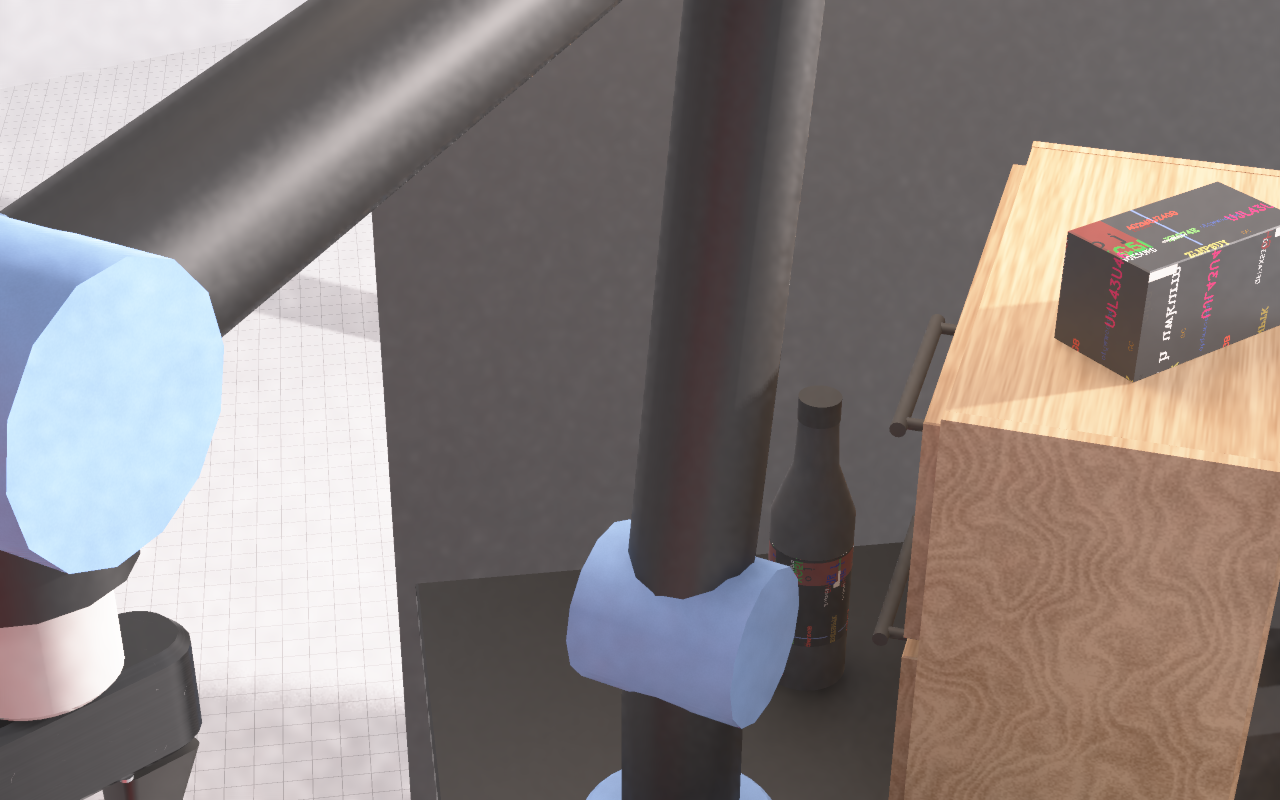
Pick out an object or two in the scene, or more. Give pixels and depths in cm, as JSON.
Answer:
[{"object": "box", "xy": [1171, 280], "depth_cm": 113.6}]

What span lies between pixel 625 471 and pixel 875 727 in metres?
0.575

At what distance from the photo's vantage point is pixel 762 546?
2.017 metres

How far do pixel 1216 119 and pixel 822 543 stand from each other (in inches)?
27.90

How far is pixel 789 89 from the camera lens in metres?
1.063

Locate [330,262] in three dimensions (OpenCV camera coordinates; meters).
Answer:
(-0.552, -0.245, 3.578)

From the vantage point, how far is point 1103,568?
113.8 centimetres

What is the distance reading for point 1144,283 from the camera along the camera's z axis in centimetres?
112.7

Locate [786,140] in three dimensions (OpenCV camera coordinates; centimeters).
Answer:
(7.8, -13.9, 107.4)

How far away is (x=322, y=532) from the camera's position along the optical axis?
2.845 metres

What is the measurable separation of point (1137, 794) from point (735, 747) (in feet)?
0.799

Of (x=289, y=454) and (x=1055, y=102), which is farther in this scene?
(x=289, y=454)

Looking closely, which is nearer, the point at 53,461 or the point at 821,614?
the point at 53,461

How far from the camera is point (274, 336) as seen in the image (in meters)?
3.340

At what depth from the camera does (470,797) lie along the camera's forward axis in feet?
4.458

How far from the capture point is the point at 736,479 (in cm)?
114.1

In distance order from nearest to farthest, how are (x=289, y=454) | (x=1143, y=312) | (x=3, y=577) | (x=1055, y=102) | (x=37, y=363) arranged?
1. (x=37, y=363)
2. (x=3, y=577)
3. (x=1143, y=312)
4. (x=1055, y=102)
5. (x=289, y=454)

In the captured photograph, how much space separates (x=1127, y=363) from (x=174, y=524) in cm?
195.8
